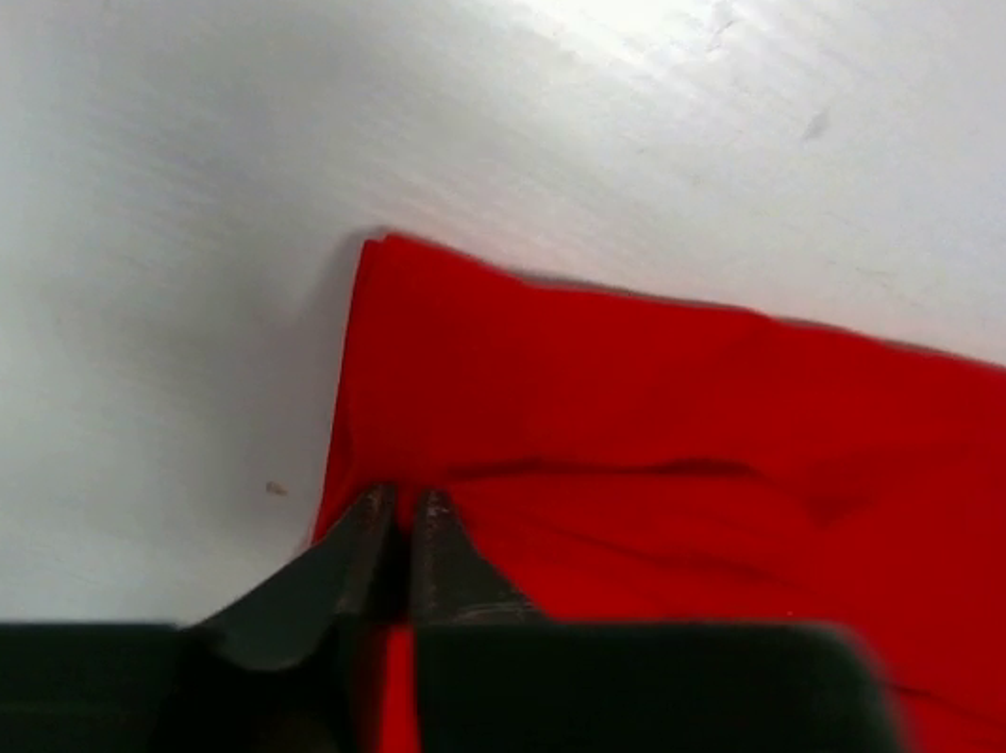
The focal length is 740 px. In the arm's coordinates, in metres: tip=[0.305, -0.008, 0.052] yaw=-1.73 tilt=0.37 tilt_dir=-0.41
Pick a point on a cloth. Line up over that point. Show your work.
Cloth: pixel (650, 459)
Spot straight below the gripper: (398, 421)
Error right in the image ≈ 0.063 m
Error up in the image ≈ -0.013 m
Image right, in the arm's axes = (cos(yaw), sin(yaw)) = (cos(-1.73), sin(-1.73)) = (-0.159, -0.987)
Image up, in the arm's axes = (-sin(yaw), cos(yaw)) = (0.987, -0.159)
Move = error right * image right + error up * image up = 0.063 * (-0.159, -0.987) + (-0.013) * (0.987, -0.159) = (-0.023, -0.060) m
Goal = tip + move = (0.305, -0.008) + (-0.023, -0.060) = (0.282, -0.068) m
Distance to move = sqrt((-0.023)^2 + (-0.060)^2) = 0.064 m
Already lined up (within 0.02 m)? 0.064 >= 0.02, so no
